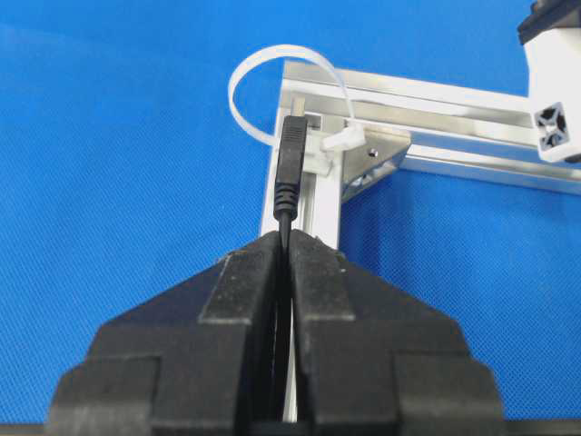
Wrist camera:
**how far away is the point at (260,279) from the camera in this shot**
Seen from the camera, the point at (260,279) lies at a depth of 11.6 cm.

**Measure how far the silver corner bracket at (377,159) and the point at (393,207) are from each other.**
In the real scene, the silver corner bracket at (377,159) and the point at (393,207) are separated by 2.7 cm, point to point.

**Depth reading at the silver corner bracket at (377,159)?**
The camera is separated from the silver corner bracket at (377,159) by 23.6 cm.

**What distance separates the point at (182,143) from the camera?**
The picture puts the point at (182,143) at a depth of 26.3 cm.

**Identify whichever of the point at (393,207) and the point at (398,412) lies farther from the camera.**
In terms of distance to the camera, between the point at (393,207) and the point at (398,412) the larger belongs to the point at (393,207).

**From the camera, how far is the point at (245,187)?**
The point at (245,187) lies at roughly 25.4 cm from the camera.

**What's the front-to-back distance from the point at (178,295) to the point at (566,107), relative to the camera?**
The point at (566,107) is farther from the camera than the point at (178,295) by 2.6 cm.

